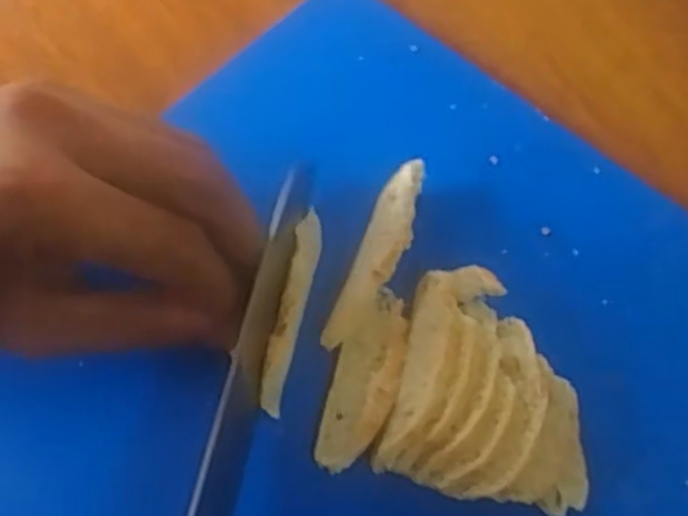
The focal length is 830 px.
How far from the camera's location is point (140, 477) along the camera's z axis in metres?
0.276

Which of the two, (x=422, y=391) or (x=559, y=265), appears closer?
(x=422, y=391)

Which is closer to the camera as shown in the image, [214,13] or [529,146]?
[529,146]

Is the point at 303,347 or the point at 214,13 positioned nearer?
the point at 303,347

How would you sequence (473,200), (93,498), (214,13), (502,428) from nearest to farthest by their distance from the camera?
(502,428) → (93,498) → (473,200) → (214,13)

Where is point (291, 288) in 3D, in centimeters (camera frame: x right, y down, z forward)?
(-1.7, 1.0, 27.6)

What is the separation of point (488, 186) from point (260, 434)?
4.77 inches

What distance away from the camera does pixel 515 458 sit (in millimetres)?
248

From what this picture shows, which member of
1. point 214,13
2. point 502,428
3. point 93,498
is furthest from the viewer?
point 214,13

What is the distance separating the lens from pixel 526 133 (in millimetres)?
315

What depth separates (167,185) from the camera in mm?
238

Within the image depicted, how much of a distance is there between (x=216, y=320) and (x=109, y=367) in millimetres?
48

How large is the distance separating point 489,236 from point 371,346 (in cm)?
6.0

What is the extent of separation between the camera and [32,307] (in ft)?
0.808

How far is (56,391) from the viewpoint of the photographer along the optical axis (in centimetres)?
28.6

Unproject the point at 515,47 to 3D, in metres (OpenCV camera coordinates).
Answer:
(0.071, -0.087, 0.343)

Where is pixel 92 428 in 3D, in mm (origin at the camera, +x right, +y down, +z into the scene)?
(-84, 57, 283)

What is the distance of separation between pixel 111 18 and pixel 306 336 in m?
0.176

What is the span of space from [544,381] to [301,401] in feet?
0.257

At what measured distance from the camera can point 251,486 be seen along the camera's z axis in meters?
0.263

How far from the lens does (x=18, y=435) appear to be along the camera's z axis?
0.283 meters

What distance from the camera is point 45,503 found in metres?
0.276

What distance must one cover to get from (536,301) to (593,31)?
0.130 meters
